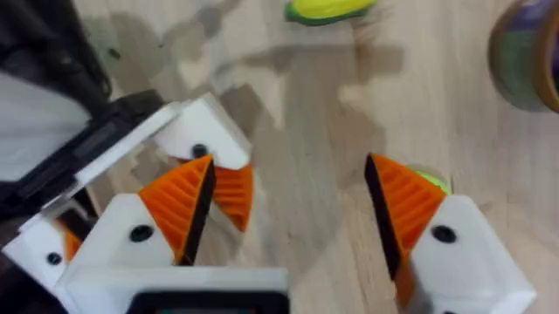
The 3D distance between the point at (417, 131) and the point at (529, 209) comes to 18.1 centimetres.
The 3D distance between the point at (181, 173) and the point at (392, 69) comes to 27.4 centimetres.
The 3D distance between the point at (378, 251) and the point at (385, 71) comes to 23.1 centimetres.
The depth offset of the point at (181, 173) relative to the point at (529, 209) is -22.6 centimetres.
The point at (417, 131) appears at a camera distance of 37.4 centimetres.
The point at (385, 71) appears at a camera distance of 35.6 centimetres.
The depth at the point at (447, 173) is 38.7 centimetres.
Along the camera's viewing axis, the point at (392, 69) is 35.5 centimetres out.
